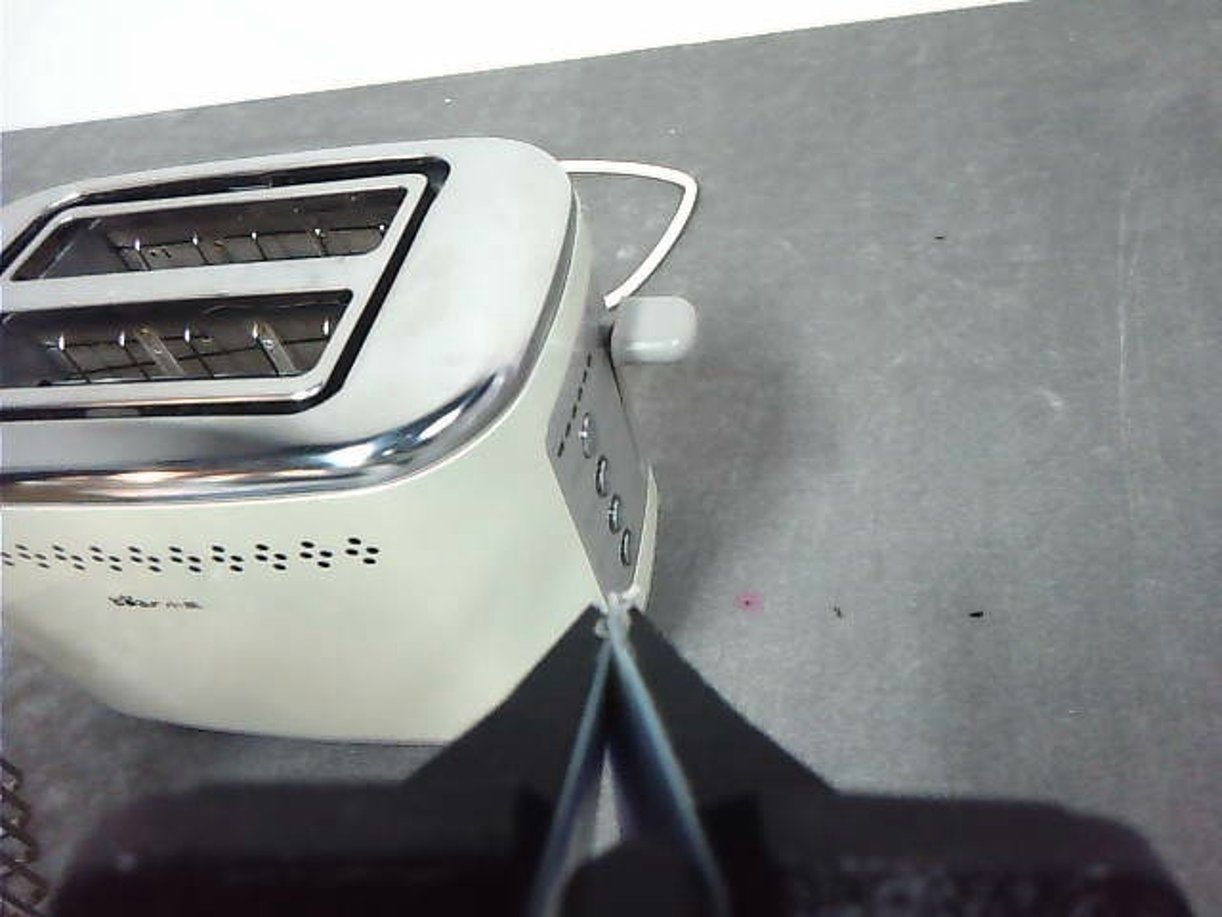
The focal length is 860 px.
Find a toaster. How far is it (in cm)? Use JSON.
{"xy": [329, 472], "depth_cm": 21.2}
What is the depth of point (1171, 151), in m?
0.509
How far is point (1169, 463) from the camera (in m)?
0.373
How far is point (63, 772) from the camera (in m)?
0.381
